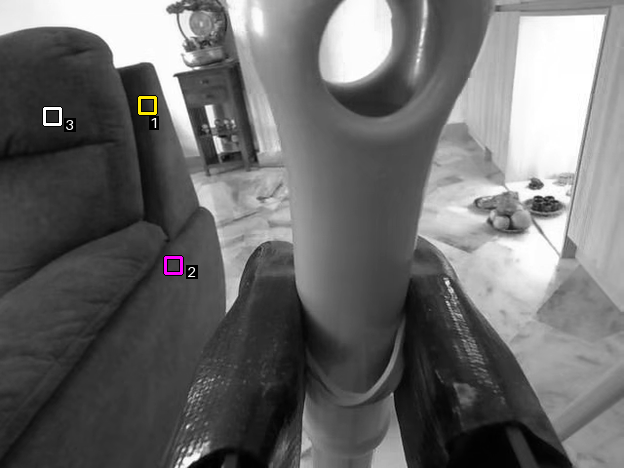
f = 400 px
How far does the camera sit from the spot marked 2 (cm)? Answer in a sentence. The camera's distance to the spot marked 2 comes out to 87.3 centimeters.
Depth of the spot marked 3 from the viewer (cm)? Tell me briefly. The depth of the spot marked 3 is 79.3 centimeters.
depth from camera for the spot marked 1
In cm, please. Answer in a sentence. From the lens, the spot marked 1 is about 89.5 centimeters away.
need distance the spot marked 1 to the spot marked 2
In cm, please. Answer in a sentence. The distance from the spot marked 1 to the spot marked 2 is 36.8 centimeters.
